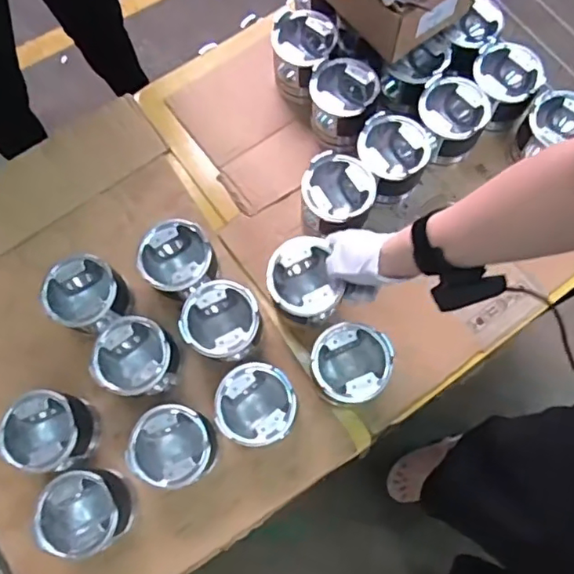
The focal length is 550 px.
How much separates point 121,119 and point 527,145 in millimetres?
628

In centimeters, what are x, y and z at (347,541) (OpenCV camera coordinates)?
(13.7, 57.6, 125.0)

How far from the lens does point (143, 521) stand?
74.6 centimetres

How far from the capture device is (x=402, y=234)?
22.52 inches

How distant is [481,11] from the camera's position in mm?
845

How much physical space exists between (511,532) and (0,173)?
0.87 m

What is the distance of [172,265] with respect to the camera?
77.9 cm

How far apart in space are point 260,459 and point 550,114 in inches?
25.77

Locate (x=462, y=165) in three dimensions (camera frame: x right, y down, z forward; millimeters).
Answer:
(271, -187, 853)

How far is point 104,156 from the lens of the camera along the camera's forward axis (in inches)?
35.33

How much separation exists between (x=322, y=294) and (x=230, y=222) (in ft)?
0.78

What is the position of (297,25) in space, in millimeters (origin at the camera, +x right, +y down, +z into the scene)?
(16, -404, 853)

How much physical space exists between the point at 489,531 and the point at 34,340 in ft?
2.17

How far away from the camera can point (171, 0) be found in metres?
1.66

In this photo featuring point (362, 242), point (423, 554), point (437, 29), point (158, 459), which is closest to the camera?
point (362, 242)

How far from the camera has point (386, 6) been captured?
71.2 cm

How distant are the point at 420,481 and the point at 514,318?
0.59 m

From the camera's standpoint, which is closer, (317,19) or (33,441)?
(33,441)

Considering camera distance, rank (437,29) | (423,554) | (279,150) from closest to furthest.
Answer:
(437,29), (279,150), (423,554)

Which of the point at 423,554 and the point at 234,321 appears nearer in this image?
the point at 234,321

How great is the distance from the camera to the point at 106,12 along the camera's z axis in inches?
44.34

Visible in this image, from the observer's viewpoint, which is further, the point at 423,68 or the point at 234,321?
the point at 423,68

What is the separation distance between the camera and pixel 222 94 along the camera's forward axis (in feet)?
2.98
